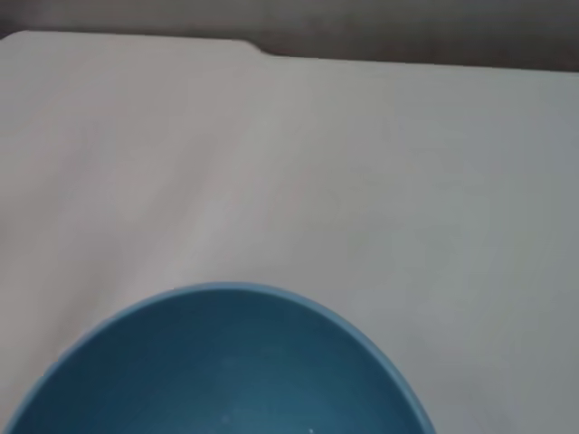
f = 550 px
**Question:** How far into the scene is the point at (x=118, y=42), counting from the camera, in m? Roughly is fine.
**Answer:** 0.67 m

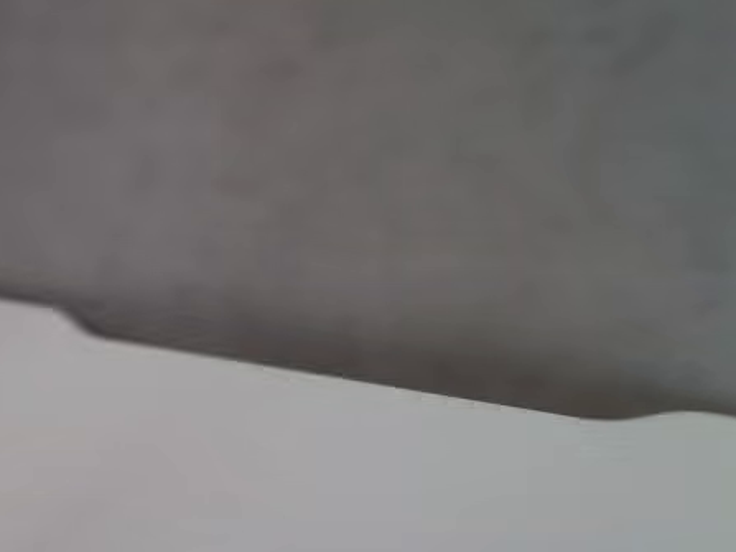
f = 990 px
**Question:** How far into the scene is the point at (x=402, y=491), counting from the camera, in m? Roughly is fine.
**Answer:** 0.49 m

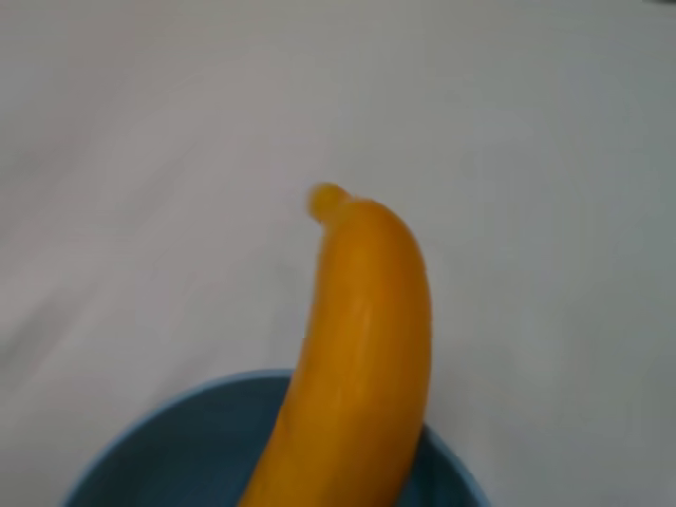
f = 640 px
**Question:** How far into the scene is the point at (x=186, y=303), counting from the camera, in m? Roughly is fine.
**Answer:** 0.34 m

